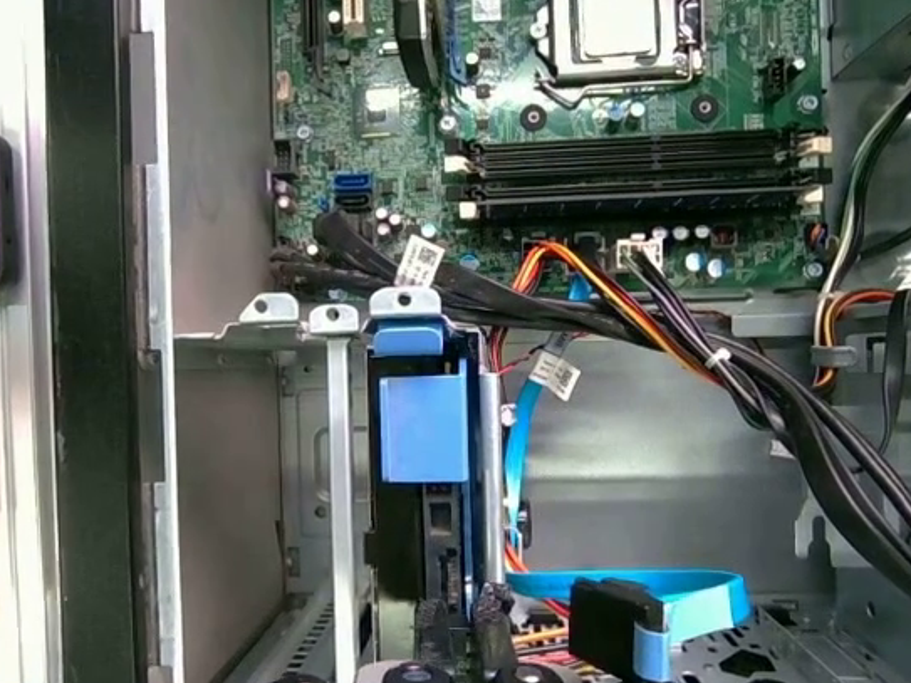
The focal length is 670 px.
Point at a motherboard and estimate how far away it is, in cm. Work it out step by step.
Pixel: (485, 106)
Opposite edges: (274, 123), (824, 123)
Apparent span = 824 - 274 = 550 px
Real span ~ 24.4 cm
Distance = focal length * real span / apparent span = 670 * 24.4 / 550 = 29.7 cm
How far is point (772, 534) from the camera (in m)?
0.304
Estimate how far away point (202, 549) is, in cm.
22.2
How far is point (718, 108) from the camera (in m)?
0.288
